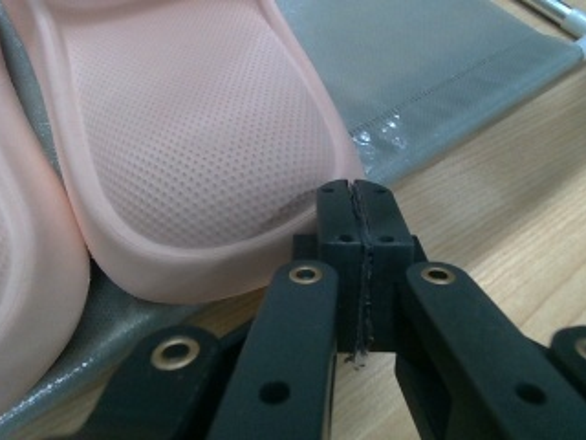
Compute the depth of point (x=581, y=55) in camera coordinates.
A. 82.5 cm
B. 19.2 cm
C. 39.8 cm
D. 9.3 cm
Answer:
B. 19.2 cm
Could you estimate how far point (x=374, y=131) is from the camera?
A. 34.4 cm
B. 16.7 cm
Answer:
B. 16.7 cm
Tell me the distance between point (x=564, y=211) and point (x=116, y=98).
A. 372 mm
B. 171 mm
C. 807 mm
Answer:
B. 171 mm
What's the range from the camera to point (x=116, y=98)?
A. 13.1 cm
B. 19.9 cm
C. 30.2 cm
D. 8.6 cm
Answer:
A. 13.1 cm
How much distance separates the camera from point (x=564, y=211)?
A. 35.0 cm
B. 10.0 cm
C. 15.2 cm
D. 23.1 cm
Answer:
C. 15.2 cm
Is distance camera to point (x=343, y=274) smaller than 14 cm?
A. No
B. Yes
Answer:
B. Yes
